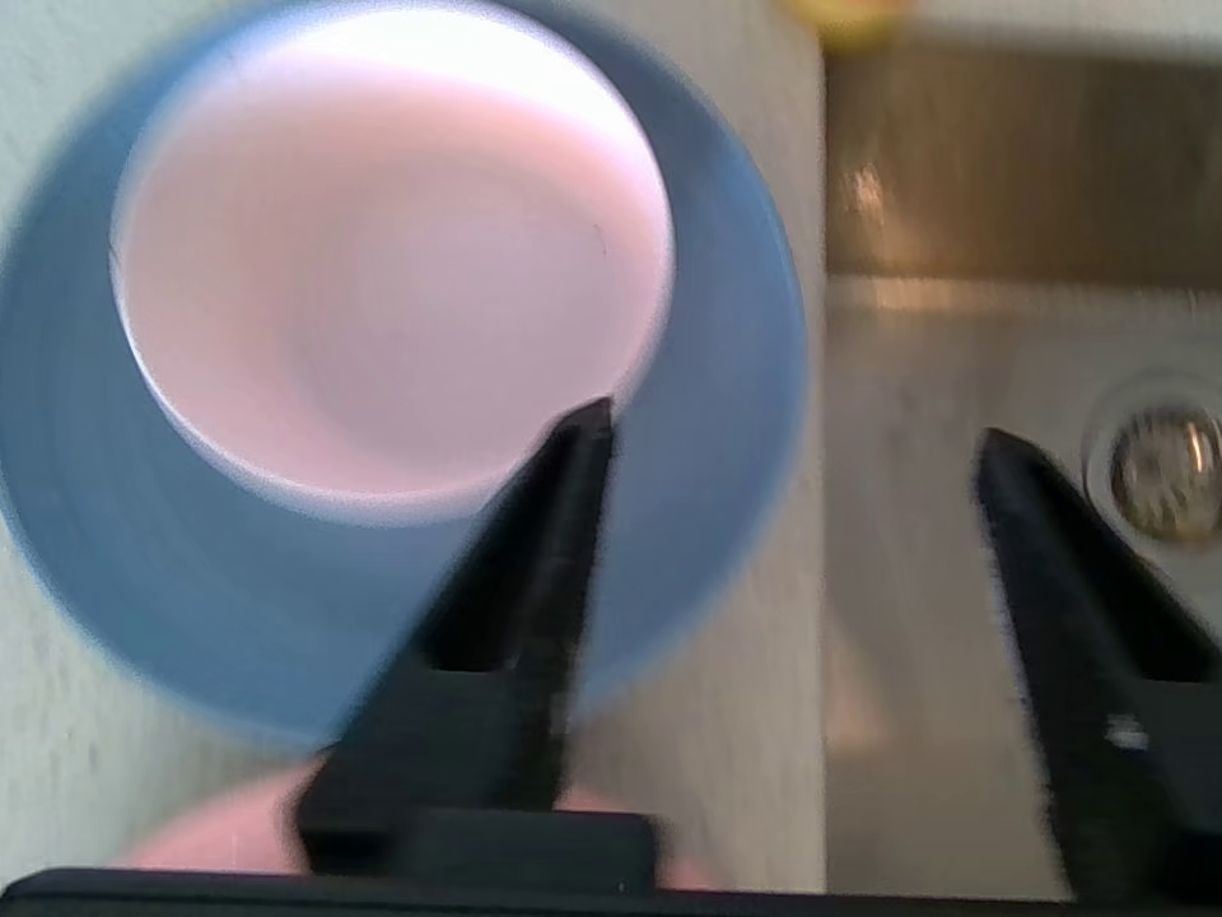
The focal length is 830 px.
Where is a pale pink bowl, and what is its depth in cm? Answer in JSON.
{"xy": [393, 231], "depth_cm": 21.3}
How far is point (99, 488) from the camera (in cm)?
19.8
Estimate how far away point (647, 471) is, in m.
0.220
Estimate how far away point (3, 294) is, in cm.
19.5
